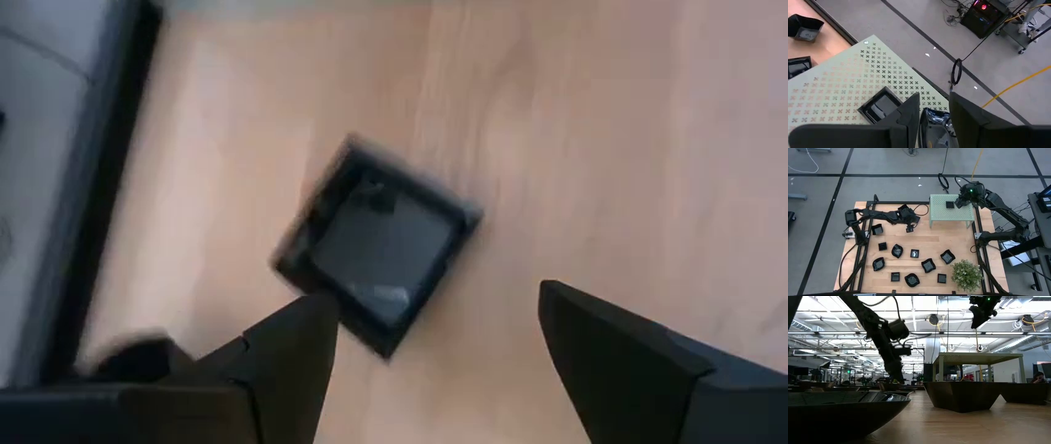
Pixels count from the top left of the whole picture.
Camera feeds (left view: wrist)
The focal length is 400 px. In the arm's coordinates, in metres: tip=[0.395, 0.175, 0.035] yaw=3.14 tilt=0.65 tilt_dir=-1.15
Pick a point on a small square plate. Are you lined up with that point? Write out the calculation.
Small square plate: pixel (374, 245)
Spot straight below the gripper: (458, 302)
Gap right in the picture ≈ -0.030 m
Gap up in the picture ≈ 0.022 m
Picture right, in the arm's axes = (cos(yaw), sin(yaw)) = (cos(3.14), sin(3.14)) = (-1.000, 0.002)
Picture up, in the arm's axes = (-sin(yaw), cos(yaw)) = (-0.002, -1.000)
Move = gap right * picture right + gap up * picture up = -0.030 * (-1.000, 0.002) + 0.022 * (-0.002, -1.000) = (0.030, -0.022) m
Target = tip + move = (0.395, 0.175) + (0.030, -0.022) = (0.425, 0.153) m
Distance to move = sqrt(0.030^2 + (-0.022)^2) = 0.037 m
Lined up (within 0.02 m)? 0.037 >= 0.02, so no
